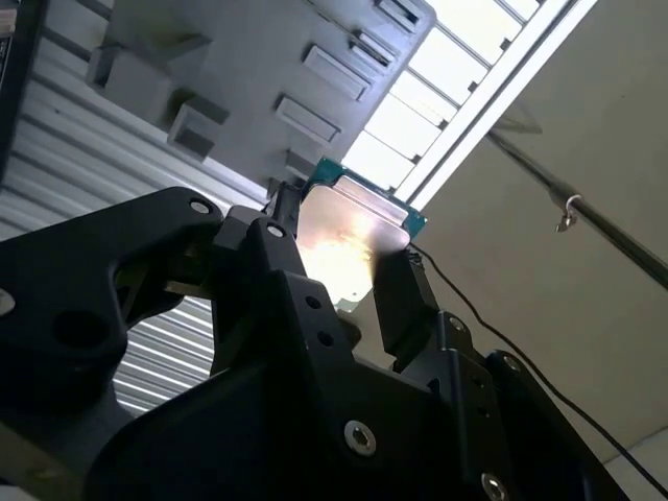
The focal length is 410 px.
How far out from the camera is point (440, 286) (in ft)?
5.060

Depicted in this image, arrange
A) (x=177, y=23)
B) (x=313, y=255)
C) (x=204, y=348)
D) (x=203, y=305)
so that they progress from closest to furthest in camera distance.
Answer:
(x=313, y=255) → (x=177, y=23) → (x=203, y=305) → (x=204, y=348)

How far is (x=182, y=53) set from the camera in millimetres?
263

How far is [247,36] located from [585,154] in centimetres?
130.0

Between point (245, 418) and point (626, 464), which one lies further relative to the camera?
point (626, 464)

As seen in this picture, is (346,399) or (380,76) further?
(380,76)

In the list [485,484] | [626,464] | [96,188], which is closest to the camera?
[485,484]

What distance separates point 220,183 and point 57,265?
0.349 m

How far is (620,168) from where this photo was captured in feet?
4.339

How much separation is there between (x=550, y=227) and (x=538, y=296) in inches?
12.07

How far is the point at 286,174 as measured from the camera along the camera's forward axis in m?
0.395

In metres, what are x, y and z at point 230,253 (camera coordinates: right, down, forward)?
(-0.026, 0.001, 0.103)

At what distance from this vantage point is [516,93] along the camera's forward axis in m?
0.367

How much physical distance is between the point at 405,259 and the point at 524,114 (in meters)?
1.266

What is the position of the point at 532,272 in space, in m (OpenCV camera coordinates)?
(0.733, 0.085, 1.509)

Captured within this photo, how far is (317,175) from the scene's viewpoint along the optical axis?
5.36 inches

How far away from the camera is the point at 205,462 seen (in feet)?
0.187

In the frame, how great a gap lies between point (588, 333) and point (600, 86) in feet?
3.248

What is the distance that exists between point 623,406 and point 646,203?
1.149 m

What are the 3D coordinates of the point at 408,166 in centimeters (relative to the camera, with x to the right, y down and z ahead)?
(7.4, -8.1, 40.3)

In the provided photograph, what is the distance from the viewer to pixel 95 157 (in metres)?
0.385

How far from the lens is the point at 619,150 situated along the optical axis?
1.292 metres

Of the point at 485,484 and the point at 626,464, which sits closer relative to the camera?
the point at 485,484
